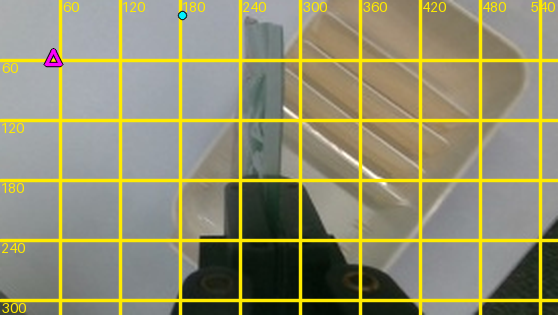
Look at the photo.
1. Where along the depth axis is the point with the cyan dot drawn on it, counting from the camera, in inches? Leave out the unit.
15.2
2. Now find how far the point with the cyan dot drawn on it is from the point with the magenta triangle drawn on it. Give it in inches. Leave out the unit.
4.8
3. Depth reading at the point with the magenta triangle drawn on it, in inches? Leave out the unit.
14.9
